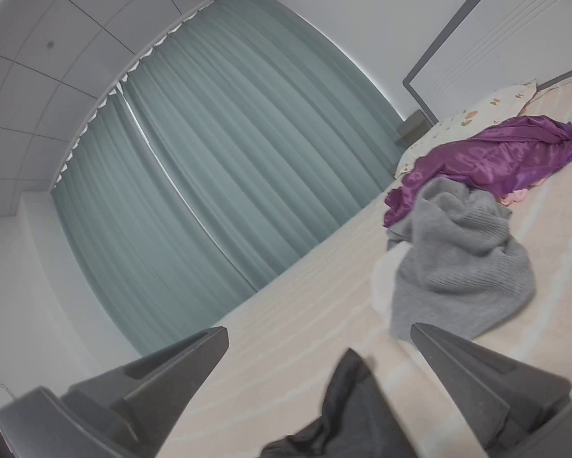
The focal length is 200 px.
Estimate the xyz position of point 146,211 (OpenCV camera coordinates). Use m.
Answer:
(-1.188, -0.149, 1.548)

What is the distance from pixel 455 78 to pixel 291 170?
3.699ft

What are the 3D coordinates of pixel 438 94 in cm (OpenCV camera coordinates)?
(80.8, -74.7, 77.8)

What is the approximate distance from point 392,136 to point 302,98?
73.3 cm

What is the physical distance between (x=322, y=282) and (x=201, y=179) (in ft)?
4.249

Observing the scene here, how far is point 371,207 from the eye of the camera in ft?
3.086

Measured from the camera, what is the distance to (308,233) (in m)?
1.419

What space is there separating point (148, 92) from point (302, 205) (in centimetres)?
175.9

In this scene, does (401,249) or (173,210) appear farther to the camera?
(173,210)

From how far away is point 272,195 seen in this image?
1420 millimetres

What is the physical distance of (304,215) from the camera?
4.624ft

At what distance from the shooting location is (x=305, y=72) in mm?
1307

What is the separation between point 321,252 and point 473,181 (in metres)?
0.720

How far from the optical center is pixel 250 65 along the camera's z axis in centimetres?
133.9

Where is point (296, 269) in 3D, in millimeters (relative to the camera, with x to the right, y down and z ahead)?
(48, 195, 961)

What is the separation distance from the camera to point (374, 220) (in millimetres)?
686

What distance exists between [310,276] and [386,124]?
4.284 feet

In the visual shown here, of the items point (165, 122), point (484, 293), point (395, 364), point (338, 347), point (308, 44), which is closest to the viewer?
point (484, 293)

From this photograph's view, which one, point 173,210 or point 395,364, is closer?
point 395,364

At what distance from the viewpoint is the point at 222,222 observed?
1.480m

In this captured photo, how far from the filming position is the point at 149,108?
146.1 centimetres

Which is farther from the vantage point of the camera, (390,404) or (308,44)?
(308,44)

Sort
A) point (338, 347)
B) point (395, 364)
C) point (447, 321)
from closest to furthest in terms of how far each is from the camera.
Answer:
point (447, 321) → point (395, 364) → point (338, 347)
